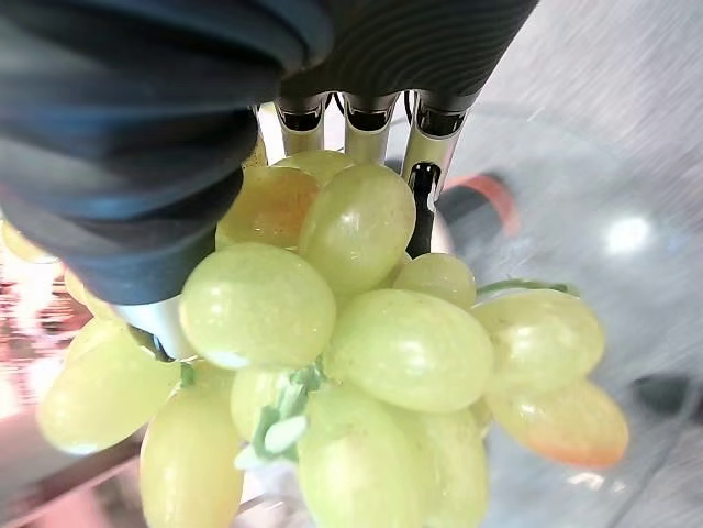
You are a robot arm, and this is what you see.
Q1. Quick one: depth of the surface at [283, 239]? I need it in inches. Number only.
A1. 3.2

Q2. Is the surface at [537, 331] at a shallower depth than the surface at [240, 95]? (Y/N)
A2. N

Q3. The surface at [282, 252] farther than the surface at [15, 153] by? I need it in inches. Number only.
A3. 1.0

